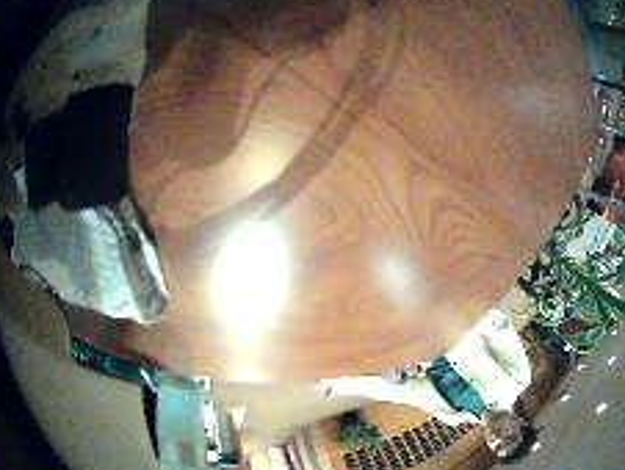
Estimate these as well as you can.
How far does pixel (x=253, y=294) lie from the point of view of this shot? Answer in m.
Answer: About 0.155 meters
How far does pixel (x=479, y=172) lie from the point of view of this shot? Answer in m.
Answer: About 0.127 meters
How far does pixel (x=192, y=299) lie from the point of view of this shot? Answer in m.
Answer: About 0.148 meters
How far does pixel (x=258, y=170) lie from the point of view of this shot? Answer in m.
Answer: About 0.107 meters
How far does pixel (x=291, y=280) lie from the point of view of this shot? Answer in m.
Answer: About 0.153 meters
